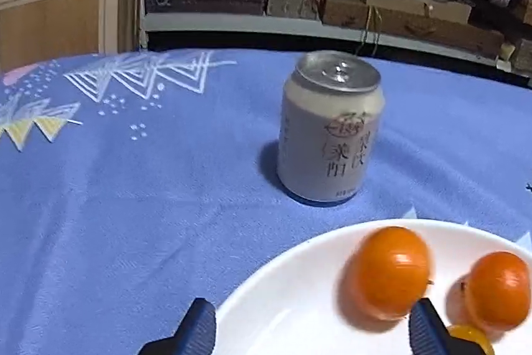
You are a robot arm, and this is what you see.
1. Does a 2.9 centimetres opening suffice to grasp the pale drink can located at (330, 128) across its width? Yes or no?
No
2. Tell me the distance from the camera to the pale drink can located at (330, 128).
About 22.5 centimetres
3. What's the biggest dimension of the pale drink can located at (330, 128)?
About 10.5 centimetres
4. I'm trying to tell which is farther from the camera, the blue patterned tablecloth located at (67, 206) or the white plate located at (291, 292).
The blue patterned tablecloth
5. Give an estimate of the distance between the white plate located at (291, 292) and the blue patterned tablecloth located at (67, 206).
About 17.6 centimetres
